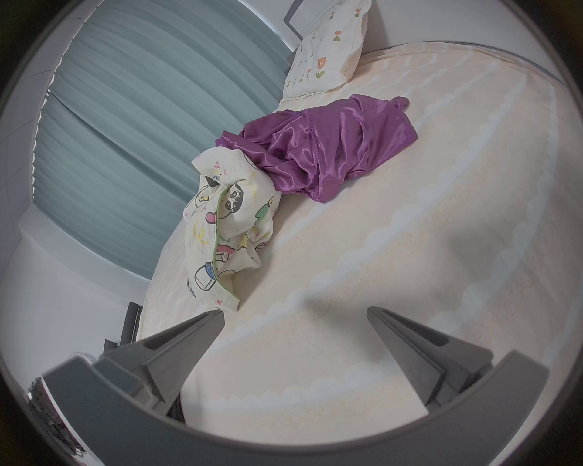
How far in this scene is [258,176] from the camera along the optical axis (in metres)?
0.157

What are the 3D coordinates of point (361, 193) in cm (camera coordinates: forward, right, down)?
(14.7, 7.1, -4.0)

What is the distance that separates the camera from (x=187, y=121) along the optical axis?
0.957 meters

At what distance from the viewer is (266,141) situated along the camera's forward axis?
201 millimetres

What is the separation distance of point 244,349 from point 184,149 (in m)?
1.534

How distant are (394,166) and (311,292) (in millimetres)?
146

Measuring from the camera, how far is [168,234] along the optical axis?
1567 millimetres

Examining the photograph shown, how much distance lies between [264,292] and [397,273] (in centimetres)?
13.2

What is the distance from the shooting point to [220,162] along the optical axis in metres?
0.160

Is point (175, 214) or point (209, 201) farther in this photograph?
point (175, 214)

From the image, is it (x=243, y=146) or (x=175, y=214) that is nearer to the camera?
(x=243, y=146)

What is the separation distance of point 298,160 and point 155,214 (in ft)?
6.214

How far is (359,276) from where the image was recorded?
11.2cm

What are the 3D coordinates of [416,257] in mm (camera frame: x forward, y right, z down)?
(90, 86, 17)

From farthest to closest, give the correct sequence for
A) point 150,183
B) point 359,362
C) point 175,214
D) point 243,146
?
point 175,214 > point 150,183 > point 243,146 > point 359,362

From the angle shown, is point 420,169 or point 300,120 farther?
point 300,120

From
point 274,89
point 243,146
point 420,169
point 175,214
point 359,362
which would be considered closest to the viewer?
point 359,362

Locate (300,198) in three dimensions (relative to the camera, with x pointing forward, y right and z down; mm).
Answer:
(209, 13, -46)

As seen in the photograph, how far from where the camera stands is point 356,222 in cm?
13.6

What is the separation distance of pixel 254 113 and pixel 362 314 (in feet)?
4.846

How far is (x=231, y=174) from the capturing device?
0.151 m

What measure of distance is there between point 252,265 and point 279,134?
6.83 inches

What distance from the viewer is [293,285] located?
147mm
